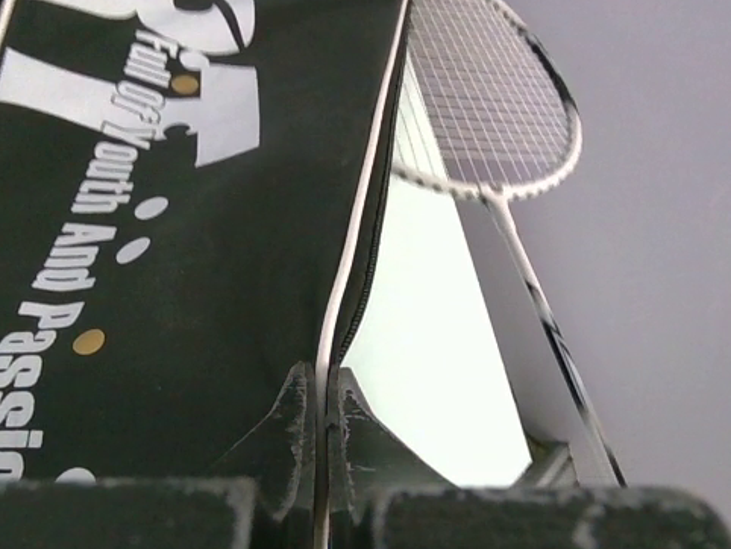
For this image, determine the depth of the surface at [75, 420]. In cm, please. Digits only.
17.8
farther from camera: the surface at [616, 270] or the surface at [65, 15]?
surface at [616, 270]
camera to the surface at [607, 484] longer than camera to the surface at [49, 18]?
yes
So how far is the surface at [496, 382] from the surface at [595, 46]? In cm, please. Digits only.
29.1
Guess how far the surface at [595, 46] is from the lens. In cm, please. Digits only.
48.1
